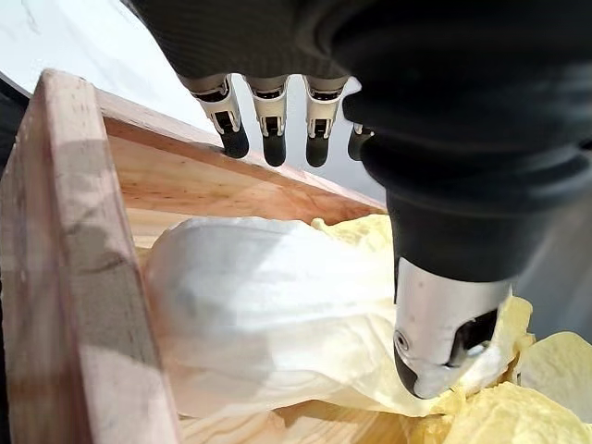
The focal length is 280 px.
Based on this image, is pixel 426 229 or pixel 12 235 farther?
pixel 12 235

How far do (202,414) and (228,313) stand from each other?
4.1 cm

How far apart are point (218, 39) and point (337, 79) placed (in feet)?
0.169

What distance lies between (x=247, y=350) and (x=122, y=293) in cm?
4.6

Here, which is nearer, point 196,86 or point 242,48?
point 242,48

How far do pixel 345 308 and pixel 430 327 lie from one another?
5.2 centimetres

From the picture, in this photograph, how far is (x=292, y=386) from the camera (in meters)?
0.108

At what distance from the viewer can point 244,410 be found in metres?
0.105

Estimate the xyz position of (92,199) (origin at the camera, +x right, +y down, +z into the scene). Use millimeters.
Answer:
(-57, -8, 76)

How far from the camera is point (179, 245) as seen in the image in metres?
0.098

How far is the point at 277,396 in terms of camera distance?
10.5 cm

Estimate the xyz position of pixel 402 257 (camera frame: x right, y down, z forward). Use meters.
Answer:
(0.027, 0.007, 0.077)

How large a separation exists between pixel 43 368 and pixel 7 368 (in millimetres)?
37

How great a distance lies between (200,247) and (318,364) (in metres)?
0.068

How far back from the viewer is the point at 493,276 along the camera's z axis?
66mm

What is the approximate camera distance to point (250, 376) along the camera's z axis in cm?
10.0

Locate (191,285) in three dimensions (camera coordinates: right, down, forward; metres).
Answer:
(-0.037, 0.018, 0.092)

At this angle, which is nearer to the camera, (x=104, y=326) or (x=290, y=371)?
(x=104, y=326)

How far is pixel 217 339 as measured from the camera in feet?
0.301

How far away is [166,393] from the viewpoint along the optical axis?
0.207 ft

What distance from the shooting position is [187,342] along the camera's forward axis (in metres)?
0.090
